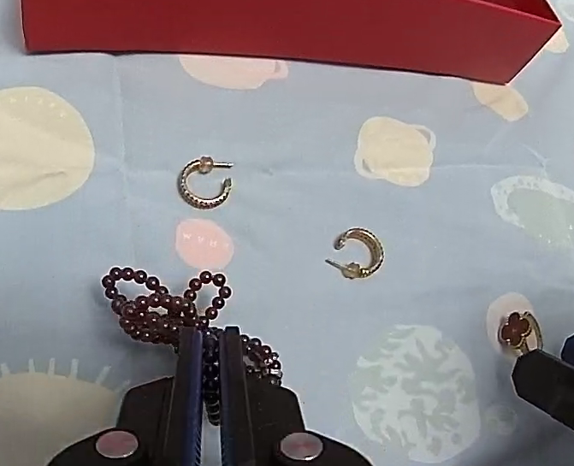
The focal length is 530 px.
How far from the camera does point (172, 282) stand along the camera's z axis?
0.524 feet

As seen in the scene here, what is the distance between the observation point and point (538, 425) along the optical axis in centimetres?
18.3

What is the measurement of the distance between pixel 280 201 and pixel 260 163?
16mm

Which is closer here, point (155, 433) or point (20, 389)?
point (155, 433)

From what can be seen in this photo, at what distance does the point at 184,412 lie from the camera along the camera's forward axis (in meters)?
0.084

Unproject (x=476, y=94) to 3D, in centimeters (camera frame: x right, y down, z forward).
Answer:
(9.9, -6.9, 25.1)

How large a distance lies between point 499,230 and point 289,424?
0.163 m

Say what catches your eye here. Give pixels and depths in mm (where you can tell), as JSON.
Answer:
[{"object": "dark purple bead bracelet", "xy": [162, 305]}, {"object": "red tray", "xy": [278, 26], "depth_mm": 194}]

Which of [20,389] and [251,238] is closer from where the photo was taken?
[20,389]

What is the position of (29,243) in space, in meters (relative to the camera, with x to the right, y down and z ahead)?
(-0.079, 0.004, 0.149)

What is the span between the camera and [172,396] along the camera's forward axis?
0.290 feet

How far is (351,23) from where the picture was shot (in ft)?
0.655

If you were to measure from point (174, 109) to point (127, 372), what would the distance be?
97 mm

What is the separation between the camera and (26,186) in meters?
0.155

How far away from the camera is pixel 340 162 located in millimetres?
201

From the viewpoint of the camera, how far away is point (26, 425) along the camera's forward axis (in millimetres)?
127

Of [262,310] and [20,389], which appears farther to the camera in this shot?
[262,310]

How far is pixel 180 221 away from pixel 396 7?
0.120m
